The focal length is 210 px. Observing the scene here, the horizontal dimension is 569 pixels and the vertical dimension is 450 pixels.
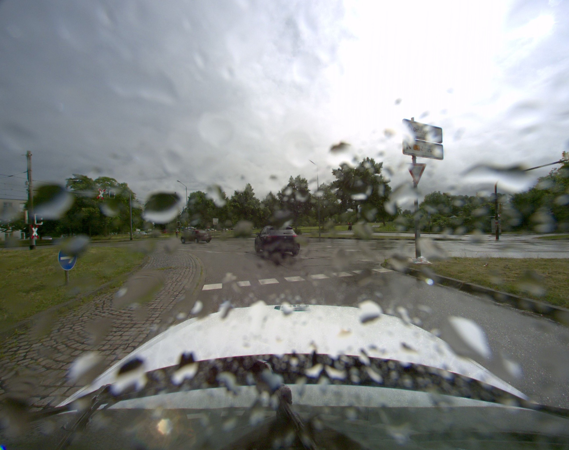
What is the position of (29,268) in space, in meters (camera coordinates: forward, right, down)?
(8.00, -9.28, 1.55)

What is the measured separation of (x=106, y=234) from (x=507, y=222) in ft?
233

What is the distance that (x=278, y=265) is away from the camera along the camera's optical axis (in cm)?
815

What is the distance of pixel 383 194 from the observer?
25.1 meters

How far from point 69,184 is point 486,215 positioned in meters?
70.1

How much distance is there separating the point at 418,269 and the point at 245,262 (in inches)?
243

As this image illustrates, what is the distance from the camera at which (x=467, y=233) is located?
73.9 ft

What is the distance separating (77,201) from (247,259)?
44386 mm

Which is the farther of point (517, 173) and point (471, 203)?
point (471, 203)

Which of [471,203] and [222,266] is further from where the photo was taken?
[471,203]

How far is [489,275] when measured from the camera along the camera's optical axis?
502cm

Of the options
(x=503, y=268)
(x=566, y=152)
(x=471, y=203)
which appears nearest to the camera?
(x=503, y=268)

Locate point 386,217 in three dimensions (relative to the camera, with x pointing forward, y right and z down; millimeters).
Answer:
(53351, 25811, -1768)

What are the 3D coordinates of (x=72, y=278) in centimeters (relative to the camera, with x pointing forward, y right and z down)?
(584, -566, 142)

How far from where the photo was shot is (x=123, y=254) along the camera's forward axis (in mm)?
11656

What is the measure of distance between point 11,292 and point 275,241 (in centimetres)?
757

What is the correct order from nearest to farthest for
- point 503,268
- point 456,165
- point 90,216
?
point 503,268
point 456,165
point 90,216

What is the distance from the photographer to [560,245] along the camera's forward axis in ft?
39.3

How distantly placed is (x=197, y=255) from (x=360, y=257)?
28.2 feet

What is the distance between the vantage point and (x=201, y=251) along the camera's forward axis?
13.9 metres

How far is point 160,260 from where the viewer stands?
32.0 feet

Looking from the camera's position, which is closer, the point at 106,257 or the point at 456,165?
the point at 456,165

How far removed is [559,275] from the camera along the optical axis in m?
4.78
